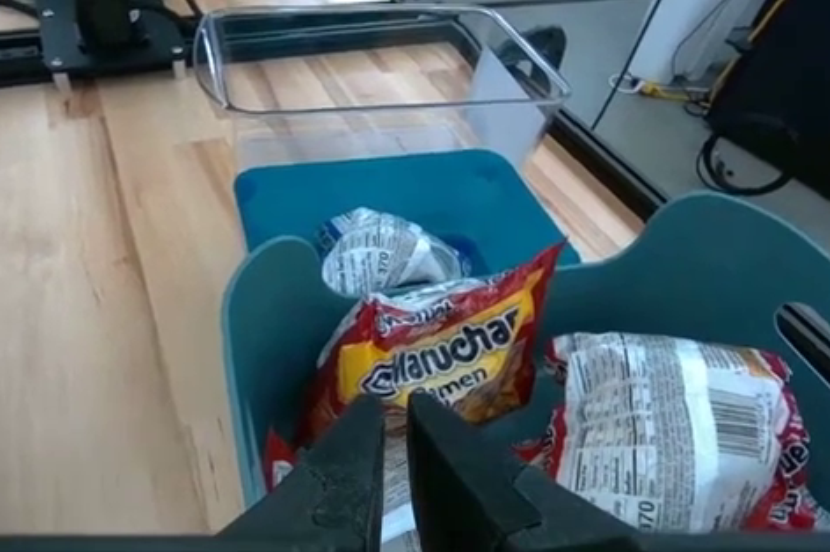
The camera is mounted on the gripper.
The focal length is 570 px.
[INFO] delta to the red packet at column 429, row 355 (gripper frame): 0.025 m right, 0.047 m down and 0.129 m forward
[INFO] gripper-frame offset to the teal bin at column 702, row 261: 0.175 m right, 0.021 m down and 0.191 m forward
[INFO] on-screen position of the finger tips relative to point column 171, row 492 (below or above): above
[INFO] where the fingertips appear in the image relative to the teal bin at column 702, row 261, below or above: below
